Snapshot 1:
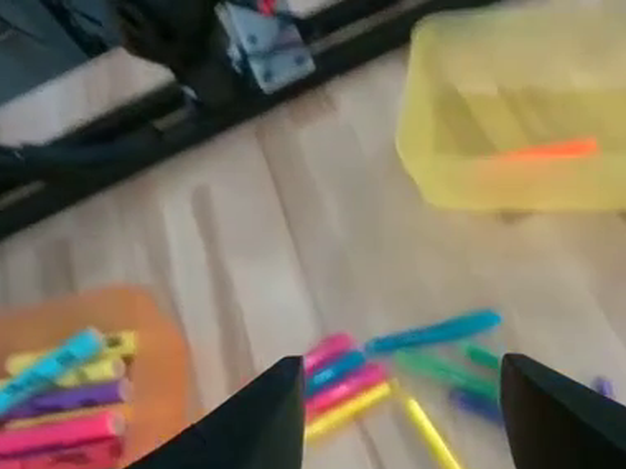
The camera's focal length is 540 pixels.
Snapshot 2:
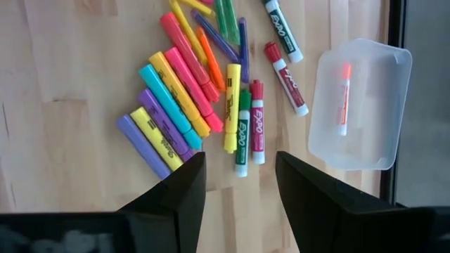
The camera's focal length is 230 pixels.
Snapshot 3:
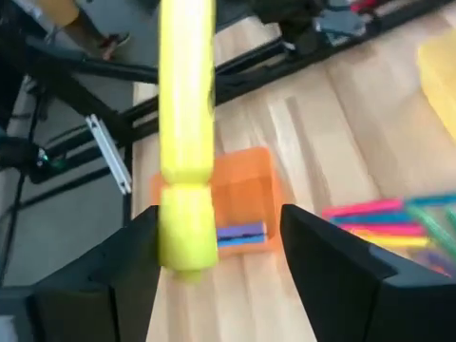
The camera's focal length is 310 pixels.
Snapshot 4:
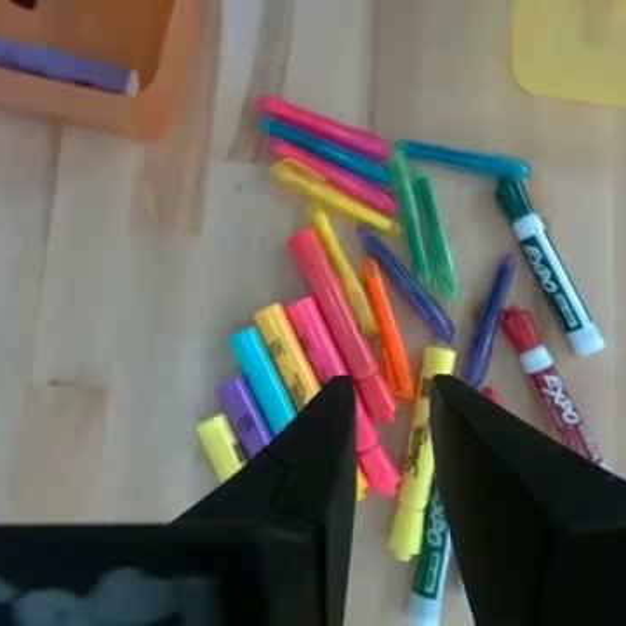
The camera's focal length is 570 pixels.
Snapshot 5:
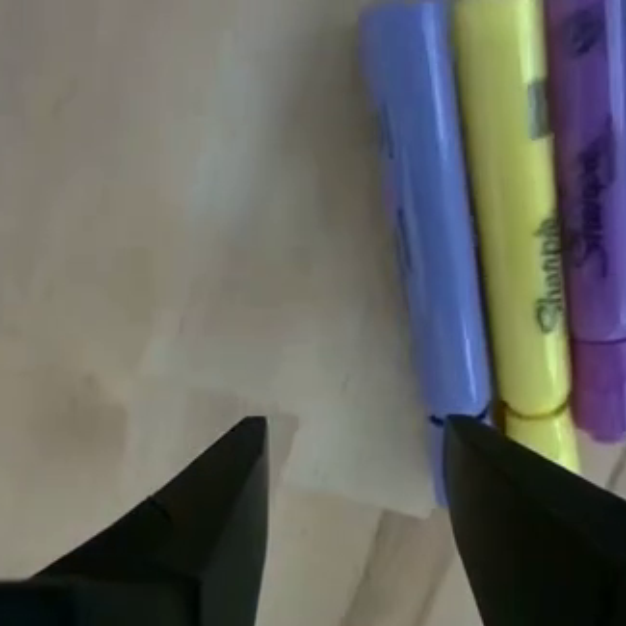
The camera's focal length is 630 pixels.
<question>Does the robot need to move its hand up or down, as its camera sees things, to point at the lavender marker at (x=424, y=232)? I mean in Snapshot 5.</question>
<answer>up</answer>
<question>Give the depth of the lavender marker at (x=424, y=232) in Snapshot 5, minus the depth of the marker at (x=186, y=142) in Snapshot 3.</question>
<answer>41 mm</answer>
